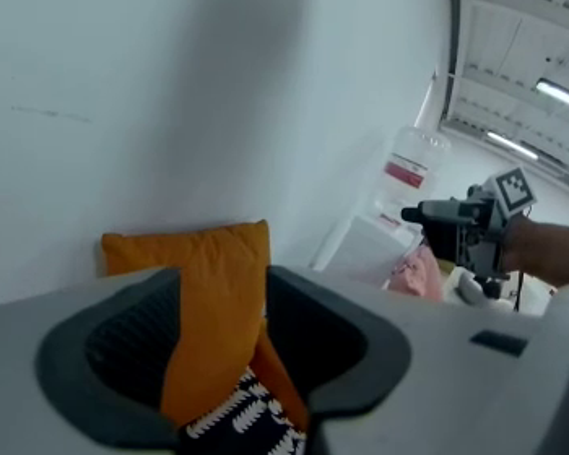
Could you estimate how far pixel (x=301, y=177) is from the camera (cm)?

~73.9 cm

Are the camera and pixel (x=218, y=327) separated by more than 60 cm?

no

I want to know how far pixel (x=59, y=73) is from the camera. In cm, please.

~15.3 cm

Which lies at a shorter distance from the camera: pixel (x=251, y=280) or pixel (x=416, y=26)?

pixel (x=251, y=280)

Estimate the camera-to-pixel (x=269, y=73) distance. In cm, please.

~39.9 cm

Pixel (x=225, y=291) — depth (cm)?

~46.8 cm

